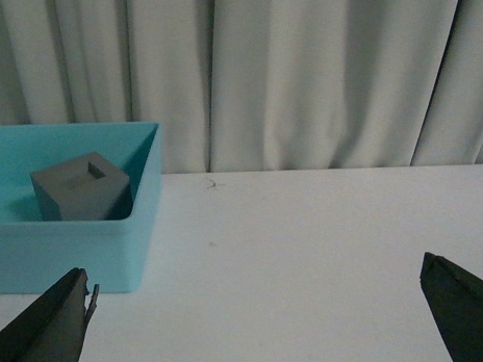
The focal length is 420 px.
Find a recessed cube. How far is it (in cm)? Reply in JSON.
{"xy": [84, 188], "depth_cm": 47.9}
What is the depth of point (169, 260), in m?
0.500
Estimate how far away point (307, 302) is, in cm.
44.0
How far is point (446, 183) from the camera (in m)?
0.626
